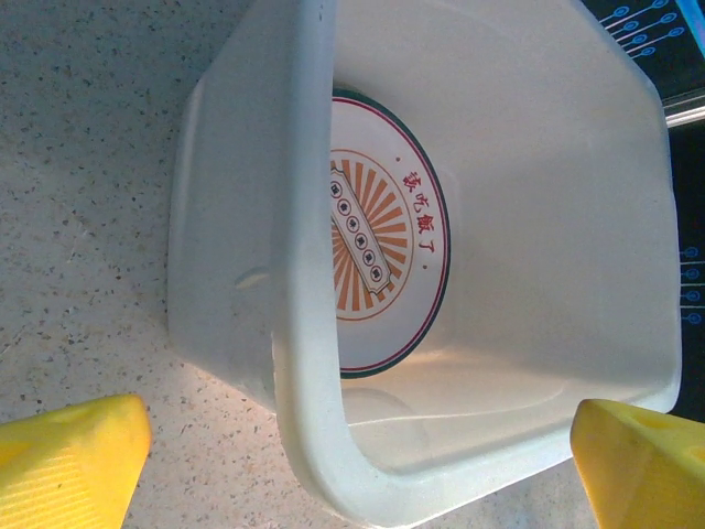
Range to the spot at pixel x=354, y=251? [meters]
The spot at pixel x=354, y=251 sits about 0.289 m away.
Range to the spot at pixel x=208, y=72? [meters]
The spot at pixel x=208, y=72 sits about 0.223 m away.
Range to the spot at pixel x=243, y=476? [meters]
The spot at pixel x=243, y=476 sits about 0.274 m away.
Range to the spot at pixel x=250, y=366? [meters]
The spot at pixel x=250, y=366 sits about 0.153 m away.
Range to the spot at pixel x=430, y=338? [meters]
The spot at pixel x=430, y=338 sits about 0.400 m away.
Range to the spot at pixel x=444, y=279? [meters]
The spot at pixel x=444, y=279 sits about 0.320 m away.
